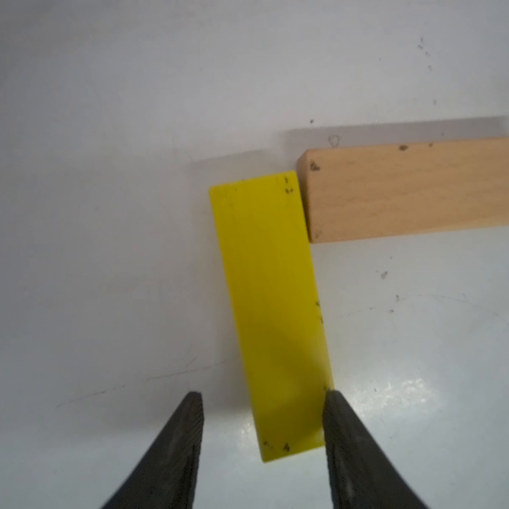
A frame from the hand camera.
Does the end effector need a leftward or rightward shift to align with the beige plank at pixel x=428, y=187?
right

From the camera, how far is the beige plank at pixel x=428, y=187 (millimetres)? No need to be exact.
approx. 96 millimeters

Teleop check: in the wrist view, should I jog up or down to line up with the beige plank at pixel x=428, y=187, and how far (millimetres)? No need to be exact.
62 millimeters up

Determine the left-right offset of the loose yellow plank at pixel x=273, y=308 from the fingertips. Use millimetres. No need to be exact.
3 millimeters to the right

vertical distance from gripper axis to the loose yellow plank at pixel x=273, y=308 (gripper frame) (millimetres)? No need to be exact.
29 millimeters up

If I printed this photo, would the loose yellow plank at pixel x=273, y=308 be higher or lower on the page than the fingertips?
higher

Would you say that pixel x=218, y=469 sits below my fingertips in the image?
yes

